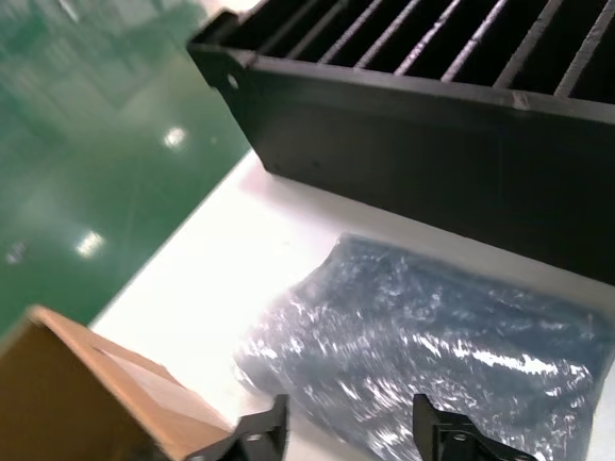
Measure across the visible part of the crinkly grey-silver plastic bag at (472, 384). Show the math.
Actual size: about 25.9 cm
Endpoints: (261, 318), (590, 422)
Size in the image = sqrt((590 - 261)^2 + (422 - 318)^2) = 345 px
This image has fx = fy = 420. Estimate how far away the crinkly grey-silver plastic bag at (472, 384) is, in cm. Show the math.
Distance = focal length * actual size / size in the image = 420 * 25.9 / 345 = 31.5 cm
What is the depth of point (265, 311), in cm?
37.8
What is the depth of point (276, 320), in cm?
36.8
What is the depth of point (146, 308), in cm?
42.1
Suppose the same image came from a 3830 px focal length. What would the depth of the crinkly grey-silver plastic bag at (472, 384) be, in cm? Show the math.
Distance = focal length * actual size / size in the image = 3830 * 25.9 / 345 = 287.5 cm
